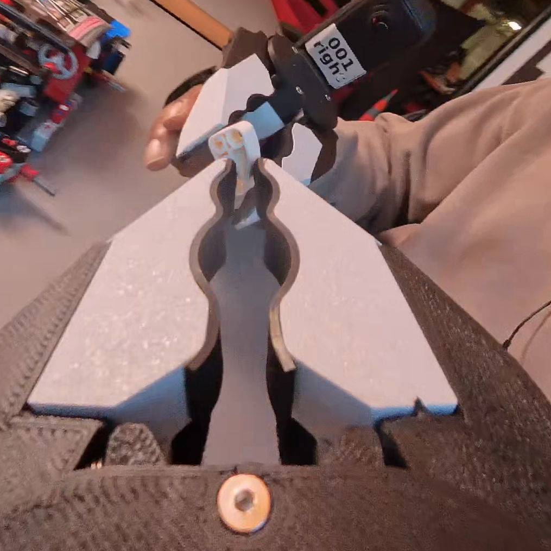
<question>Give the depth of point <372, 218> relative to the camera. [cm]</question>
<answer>It's roughly 48.7 cm from the lens.</answer>
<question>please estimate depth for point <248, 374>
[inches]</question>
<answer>11.1 in, roughly.</answer>
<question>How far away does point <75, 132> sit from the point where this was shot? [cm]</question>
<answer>Point <75, 132> sits about 30.3 cm away.</answer>
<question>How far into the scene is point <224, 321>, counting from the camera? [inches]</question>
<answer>Point <224, 321> sits about 11.6 in away.</answer>
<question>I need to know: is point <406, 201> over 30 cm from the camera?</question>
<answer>yes</answer>
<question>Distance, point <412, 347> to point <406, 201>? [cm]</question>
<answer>Looks like 42.5 cm.</answer>
